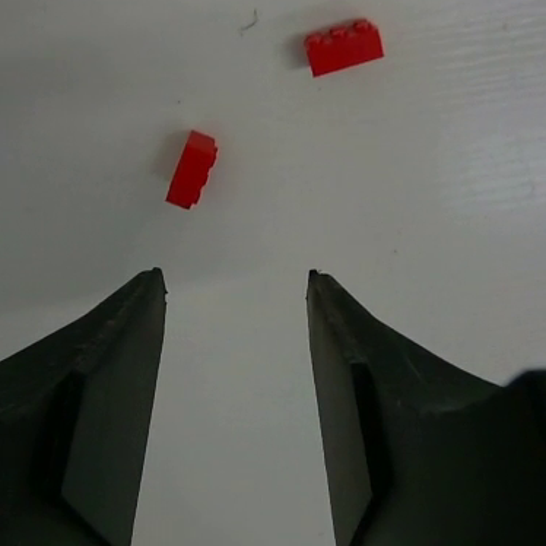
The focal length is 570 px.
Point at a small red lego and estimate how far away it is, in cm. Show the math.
Position in the image: (339, 47)
Opposite edges: (309, 57), (380, 35)
Span in pixels = √((380 - 309)² + (57 - 35)²) = 74 px
Real span ≈ 2.3 cm
Distance = focal length · real span / span in pixels = 570 · 2.3 / 74 = 17.7 cm
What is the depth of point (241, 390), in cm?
26.9
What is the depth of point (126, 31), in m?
0.193
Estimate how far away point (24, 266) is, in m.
0.237
